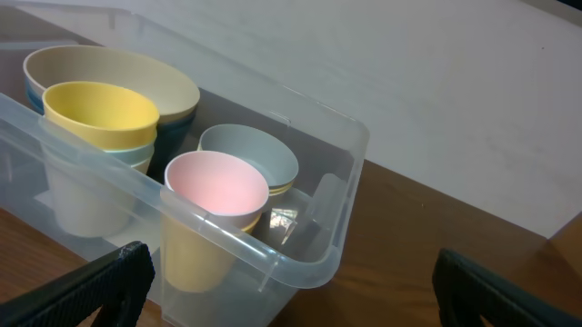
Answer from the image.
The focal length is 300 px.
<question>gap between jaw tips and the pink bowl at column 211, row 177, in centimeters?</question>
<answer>15 cm</answer>
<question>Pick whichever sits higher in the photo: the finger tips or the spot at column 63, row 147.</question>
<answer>the spot at column 63, row 147</answer>
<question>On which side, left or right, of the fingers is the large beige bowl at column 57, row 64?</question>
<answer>left</answer>
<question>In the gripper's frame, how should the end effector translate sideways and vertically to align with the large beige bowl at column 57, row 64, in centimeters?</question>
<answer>25 cm to the left, then 4 cm up</answer>
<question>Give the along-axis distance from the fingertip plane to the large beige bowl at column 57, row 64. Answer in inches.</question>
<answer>10 in</answer>
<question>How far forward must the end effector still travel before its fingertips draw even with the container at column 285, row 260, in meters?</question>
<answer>0.03 m</answer>
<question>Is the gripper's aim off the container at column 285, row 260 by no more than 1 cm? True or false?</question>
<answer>false</answer>
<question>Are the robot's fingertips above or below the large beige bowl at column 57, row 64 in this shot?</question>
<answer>below</answer>
